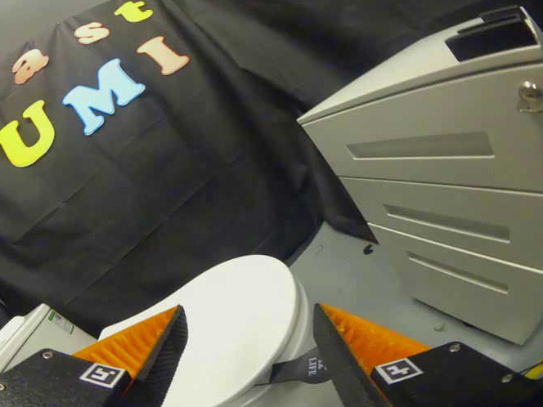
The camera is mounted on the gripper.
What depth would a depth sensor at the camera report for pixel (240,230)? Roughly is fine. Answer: Approximately 117 cm.
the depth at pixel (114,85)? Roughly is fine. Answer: It's 99 cm away.
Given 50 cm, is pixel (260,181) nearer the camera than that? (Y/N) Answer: N
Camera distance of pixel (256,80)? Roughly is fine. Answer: 112 cm or so.
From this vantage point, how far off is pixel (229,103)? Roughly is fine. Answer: About 119 cm from the camera.
